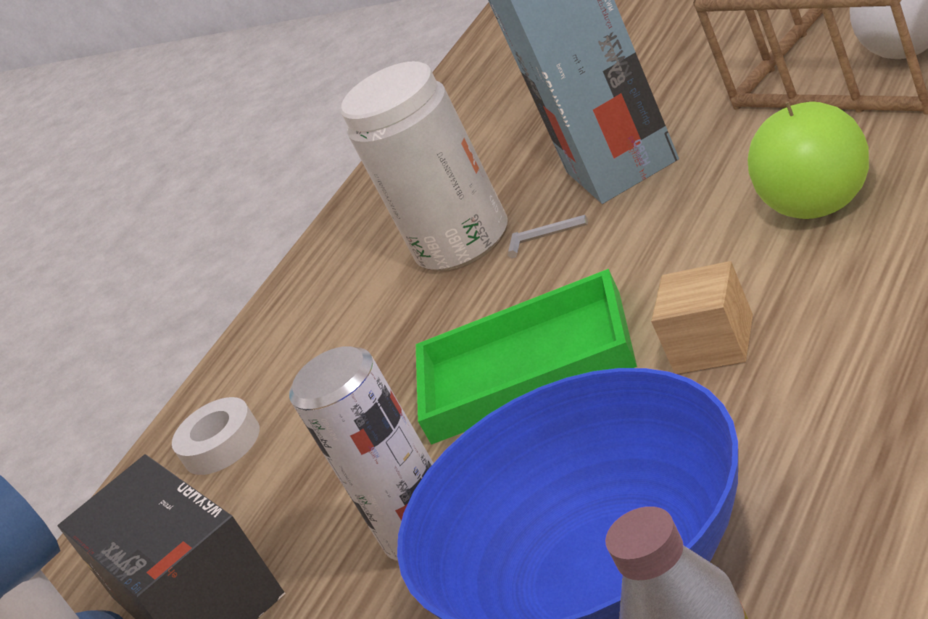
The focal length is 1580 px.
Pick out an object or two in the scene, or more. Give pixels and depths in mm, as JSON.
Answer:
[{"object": "block", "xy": [702, 318], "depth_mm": 957}, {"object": "hex key", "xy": [544, 233], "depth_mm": 1190}]

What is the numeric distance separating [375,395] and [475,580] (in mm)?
118

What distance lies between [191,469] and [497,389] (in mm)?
251

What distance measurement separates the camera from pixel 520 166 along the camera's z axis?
130.1cm

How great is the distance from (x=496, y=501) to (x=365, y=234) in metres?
0.449

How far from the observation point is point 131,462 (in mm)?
1184

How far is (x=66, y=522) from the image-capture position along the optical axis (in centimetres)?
101.5

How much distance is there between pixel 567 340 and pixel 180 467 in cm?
30.3

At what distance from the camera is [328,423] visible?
88.9cm

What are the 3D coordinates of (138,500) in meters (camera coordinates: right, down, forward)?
(-0.207, 0.121, 1.000)

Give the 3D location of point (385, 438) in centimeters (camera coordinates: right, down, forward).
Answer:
(-4.5, 7.4, 90.3)

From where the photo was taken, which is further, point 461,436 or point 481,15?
point 481,15

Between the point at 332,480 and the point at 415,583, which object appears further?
the point at 332,480

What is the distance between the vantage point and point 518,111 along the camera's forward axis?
1383mm

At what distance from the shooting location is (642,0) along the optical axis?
1460 millimetres

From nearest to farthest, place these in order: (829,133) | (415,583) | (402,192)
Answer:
(415,583)
(829,133)
(402,192)

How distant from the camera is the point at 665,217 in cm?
114.4

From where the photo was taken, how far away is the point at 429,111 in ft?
3.758
